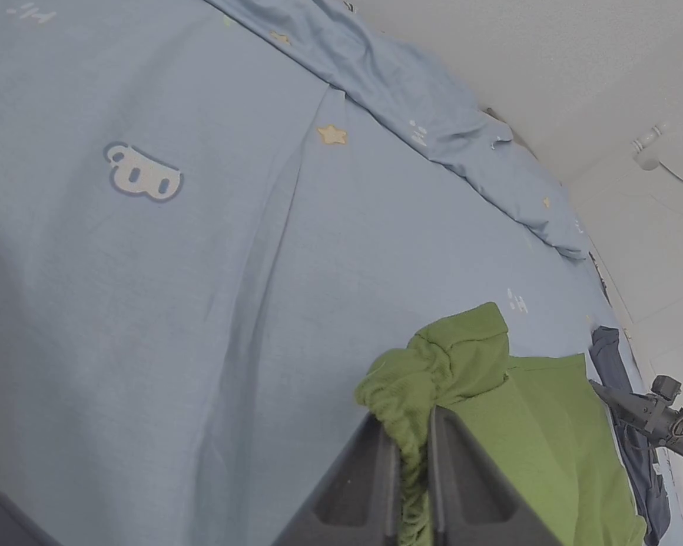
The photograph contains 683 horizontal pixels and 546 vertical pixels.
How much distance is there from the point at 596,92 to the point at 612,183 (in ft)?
2.184

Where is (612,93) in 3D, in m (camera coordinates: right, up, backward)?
(1.313, 0.909, -0.985)

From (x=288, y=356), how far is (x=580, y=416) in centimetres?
35.6

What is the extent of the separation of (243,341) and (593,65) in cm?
183.7

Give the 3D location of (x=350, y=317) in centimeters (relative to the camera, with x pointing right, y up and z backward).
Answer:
(0.6, -2.9, -20.1)

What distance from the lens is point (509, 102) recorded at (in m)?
1.243

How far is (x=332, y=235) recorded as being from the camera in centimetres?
23.0

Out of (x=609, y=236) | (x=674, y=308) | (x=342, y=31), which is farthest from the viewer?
(x=609, y=236)

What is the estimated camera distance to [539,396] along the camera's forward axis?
0.799ft

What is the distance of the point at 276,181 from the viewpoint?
0.735 feet

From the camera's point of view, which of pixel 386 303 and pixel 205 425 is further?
pixel 386 303

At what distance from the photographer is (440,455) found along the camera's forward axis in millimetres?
67

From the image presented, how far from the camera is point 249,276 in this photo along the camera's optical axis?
6.89 inches

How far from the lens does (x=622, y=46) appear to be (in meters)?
0.843

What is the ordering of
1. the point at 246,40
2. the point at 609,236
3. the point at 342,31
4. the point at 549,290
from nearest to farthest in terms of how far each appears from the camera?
the point at 246,40, the point at 342,31, the point at 549,290, the point at 609,236

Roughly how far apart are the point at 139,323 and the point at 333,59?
391 mm

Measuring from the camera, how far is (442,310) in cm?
25.9

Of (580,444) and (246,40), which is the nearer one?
(580,444)

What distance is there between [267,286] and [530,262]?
0.464 m

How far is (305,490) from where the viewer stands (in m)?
0.132

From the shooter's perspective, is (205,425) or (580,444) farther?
(580,444)

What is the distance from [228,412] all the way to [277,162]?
17.8 cm

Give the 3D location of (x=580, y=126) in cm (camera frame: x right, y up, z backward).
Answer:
(118.0, 74.4, -113.1)
